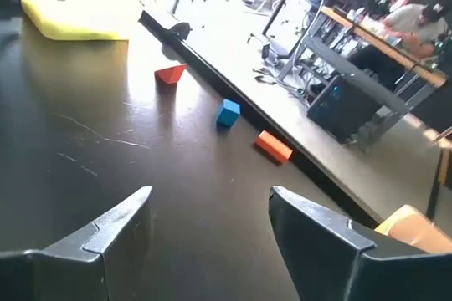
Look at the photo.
What's the horizontal direction, as seen in this image, that the orange-red block at (274, 145) should be moved to line up with the gripper?
left
Given that the orange-red block at (274, 145) won't move, must the red block at (169, 73) go left or right to reach it?
right
Which way, right or left, must a person slide the blue block at (228, 113) in this image to put it in line with the gripper?
left
which way vertically in the image should the gripper go to move toward the red block at (169, 73), down or up?
up
The red block at (169, 73) is the goal: which vertical direction on screen gets the orange-red block at (274, 145) there?
up
